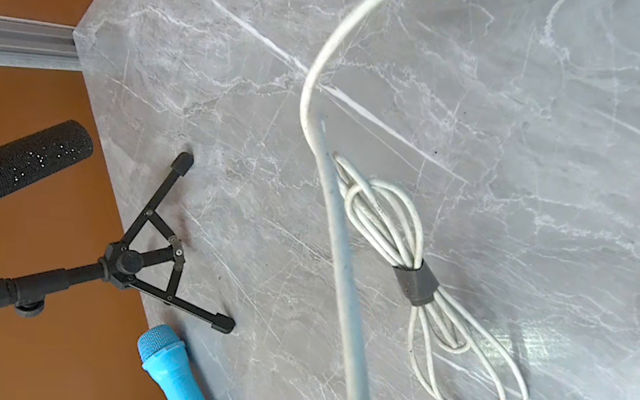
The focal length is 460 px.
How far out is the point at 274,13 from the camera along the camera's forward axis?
0.385 metres

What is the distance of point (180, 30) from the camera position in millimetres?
481

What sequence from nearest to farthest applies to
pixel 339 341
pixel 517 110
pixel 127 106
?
pixel 517 110 → pixel 339 341 → pixel 127 106

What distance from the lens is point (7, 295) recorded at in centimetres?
39.5

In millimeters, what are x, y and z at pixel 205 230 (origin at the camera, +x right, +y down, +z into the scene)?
(-118, 33, 495)

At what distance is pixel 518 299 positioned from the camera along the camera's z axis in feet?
0.858

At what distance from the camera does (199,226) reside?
50.2 cm

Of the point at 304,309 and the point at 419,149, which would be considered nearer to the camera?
the point at 419,149

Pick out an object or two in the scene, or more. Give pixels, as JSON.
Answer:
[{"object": "white cable", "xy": [349, 327]}]

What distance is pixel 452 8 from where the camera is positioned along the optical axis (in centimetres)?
27.6

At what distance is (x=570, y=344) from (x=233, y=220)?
0.318 meters

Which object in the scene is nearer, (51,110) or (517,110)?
(517,110)

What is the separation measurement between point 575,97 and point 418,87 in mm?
97

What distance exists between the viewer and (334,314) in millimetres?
374

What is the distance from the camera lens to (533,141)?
24.9 centimetres

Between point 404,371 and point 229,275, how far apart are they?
21.9cm

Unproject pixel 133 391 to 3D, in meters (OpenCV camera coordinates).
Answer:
(-0.256, 0.251, 0.640)

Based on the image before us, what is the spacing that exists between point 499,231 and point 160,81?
39.6 centimetres
